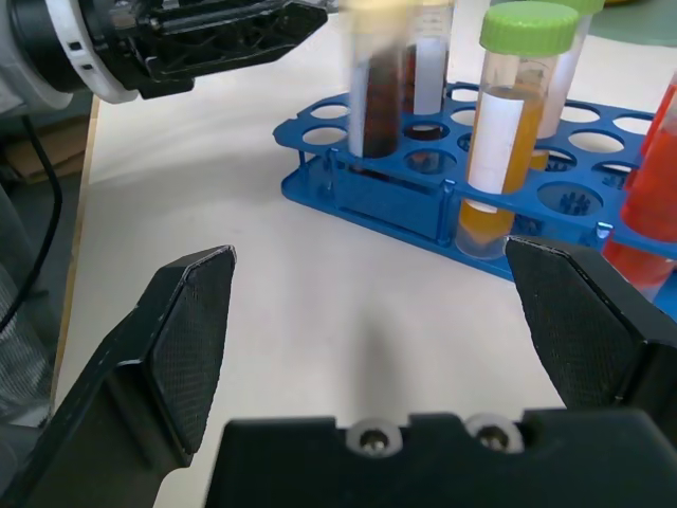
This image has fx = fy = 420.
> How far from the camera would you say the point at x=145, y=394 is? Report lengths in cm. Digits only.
6
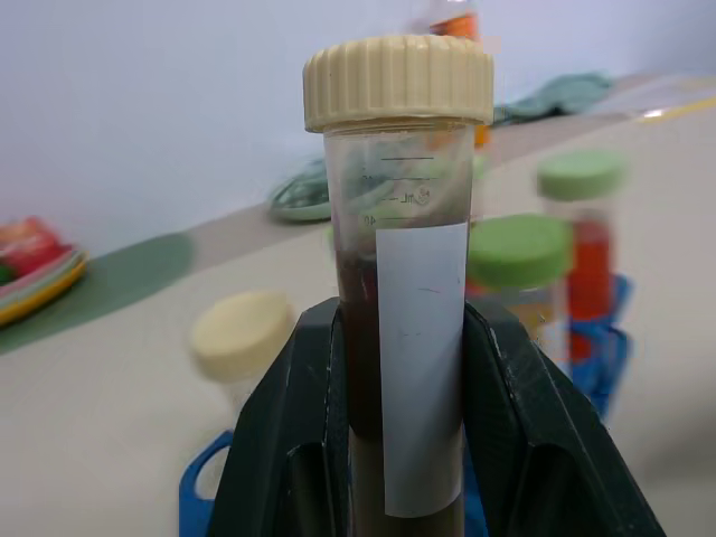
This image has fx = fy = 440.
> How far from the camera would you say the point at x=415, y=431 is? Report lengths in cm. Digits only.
8
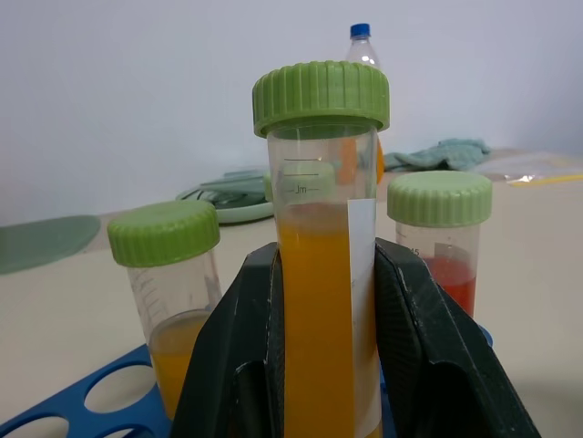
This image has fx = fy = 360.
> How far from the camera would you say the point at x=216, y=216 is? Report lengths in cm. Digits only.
13
